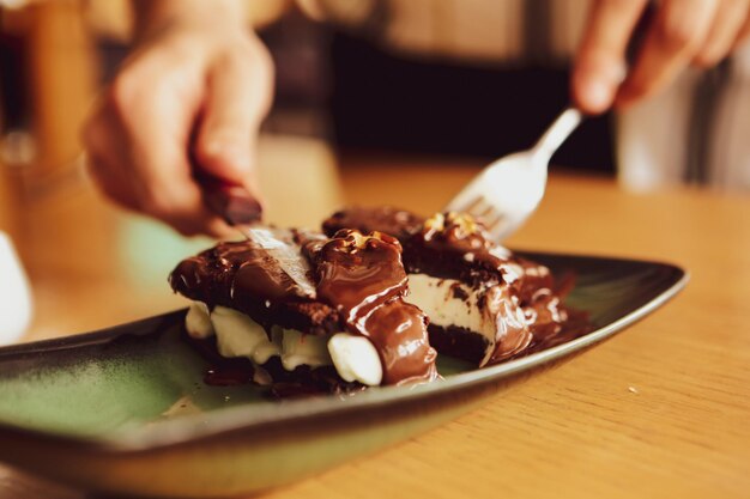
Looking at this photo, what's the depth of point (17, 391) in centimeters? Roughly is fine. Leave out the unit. 38
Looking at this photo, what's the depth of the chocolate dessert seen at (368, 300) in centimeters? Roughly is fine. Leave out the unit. 38
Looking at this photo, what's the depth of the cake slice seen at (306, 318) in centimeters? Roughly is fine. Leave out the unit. 37
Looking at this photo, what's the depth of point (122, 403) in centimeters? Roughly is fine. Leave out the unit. 39
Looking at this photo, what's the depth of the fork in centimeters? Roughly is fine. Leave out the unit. 51
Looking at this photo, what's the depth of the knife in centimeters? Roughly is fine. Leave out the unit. 49
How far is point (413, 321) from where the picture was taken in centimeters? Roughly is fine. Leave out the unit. 38
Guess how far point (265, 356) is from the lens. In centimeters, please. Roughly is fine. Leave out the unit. 40
